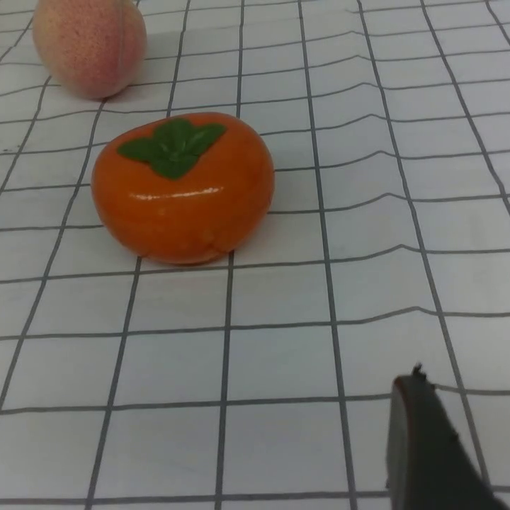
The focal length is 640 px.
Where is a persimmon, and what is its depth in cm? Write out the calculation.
Location: (183, 171)
Edge pixels: (99, 217), (273, 163)
Apparent size = √((273 - 99)² + (217 - 163)²) = 182 px
Physical size ≈ 8.5 cm
Depth = focal length × physical size / apparent size = 640 × 8.5 / 182 = 29.9 cm
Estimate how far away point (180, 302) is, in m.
0.304
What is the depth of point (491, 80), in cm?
40.9
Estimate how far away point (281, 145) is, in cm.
38.8
